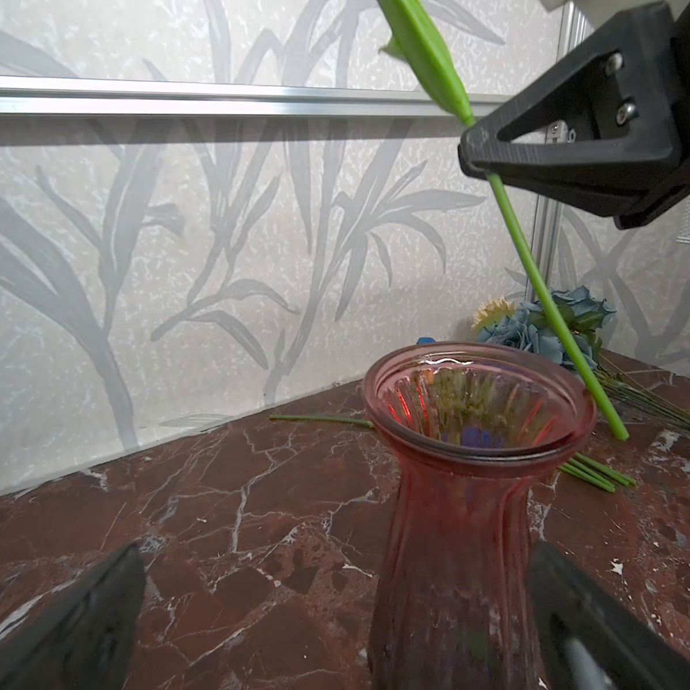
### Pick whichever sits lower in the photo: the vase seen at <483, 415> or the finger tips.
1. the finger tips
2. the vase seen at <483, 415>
1. the finger tips

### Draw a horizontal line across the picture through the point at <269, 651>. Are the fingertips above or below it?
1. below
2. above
2. above

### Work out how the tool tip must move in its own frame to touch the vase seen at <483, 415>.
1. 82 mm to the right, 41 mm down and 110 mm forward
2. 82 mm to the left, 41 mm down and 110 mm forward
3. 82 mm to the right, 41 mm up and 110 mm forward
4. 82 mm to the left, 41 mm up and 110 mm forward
1. 82 mm to the right, 41 mm down and 110 mm forward

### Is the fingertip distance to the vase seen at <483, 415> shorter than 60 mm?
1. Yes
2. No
2. No

